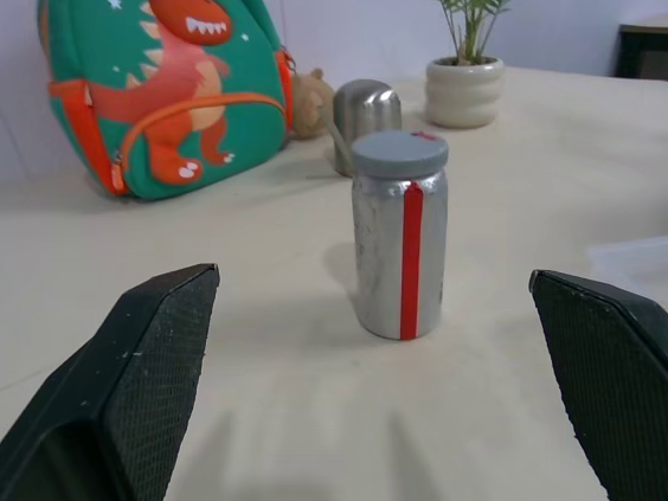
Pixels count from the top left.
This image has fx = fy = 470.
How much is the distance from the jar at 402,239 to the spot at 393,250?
0.8cm.

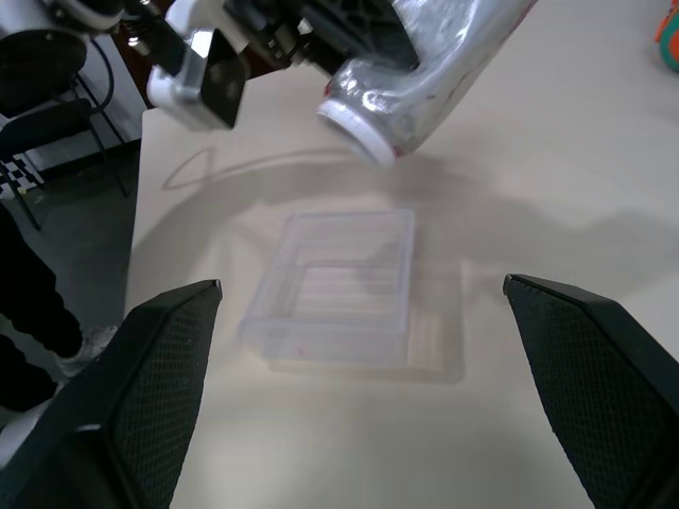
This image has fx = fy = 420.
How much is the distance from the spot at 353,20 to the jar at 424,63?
3.4cm.

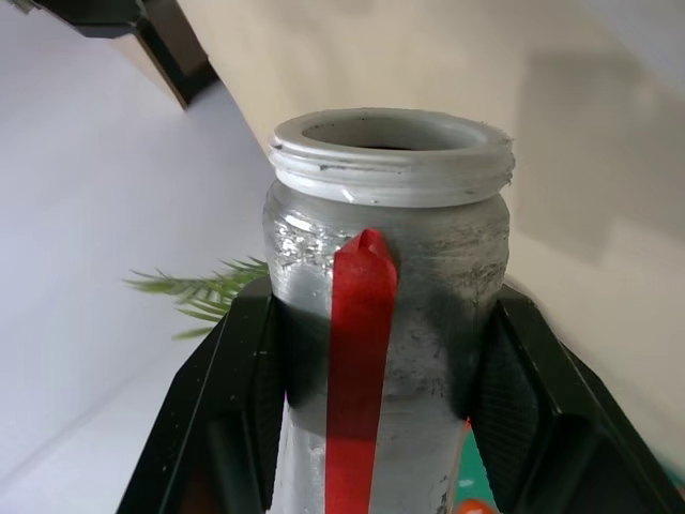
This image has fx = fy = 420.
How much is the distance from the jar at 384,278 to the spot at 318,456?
4.4cm.

